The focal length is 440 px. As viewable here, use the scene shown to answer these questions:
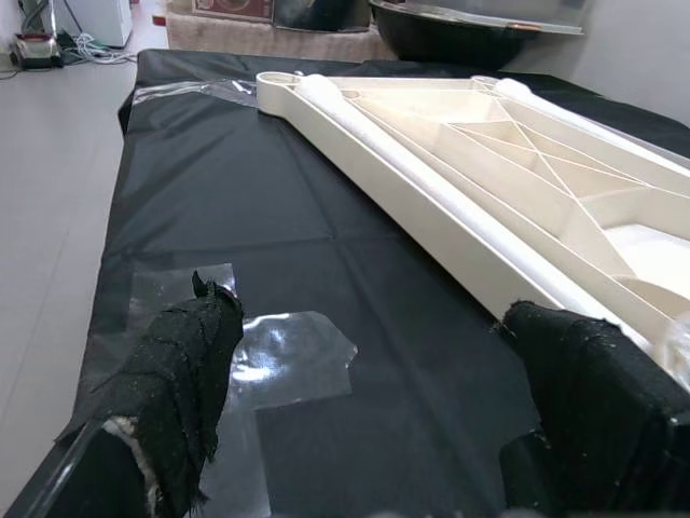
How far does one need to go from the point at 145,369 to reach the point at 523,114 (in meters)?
0.574

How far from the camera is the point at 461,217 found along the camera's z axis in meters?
0.297

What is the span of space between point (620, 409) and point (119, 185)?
0.363 m

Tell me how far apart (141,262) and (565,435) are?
0.252 m

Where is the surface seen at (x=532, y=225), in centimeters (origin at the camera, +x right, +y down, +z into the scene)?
(12.2, -2.3, 29.1)

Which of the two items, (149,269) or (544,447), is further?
(149,269)

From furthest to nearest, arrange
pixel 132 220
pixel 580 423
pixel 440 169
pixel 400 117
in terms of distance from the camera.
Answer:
pixel 400 117
pixel 440 169
pixel 132 220
pixel 580 423

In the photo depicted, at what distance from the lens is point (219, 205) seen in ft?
1.090

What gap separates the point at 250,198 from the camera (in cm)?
34.7

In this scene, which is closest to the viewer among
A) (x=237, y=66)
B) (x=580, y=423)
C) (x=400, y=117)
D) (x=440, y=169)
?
(x=580, y=423)

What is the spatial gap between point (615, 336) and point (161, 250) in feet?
0.866

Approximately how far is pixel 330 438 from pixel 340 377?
1.33 inches

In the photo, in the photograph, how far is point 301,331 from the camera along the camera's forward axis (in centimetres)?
23.7

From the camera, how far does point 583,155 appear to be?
0.422 m

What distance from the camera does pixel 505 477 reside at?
9.0cm

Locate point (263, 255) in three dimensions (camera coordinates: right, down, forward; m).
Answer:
(-0.056, -0.002, 0.289)

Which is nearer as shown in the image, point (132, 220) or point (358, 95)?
point (132, 220)

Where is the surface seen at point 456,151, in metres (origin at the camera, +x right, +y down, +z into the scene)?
(0.106, -0.105, 0.430)

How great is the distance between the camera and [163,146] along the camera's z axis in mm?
404

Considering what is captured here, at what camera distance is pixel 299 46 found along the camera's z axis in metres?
1.007

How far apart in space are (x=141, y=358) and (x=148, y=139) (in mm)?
397

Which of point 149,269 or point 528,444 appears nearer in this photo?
point 528,444

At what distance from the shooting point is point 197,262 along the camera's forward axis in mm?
274
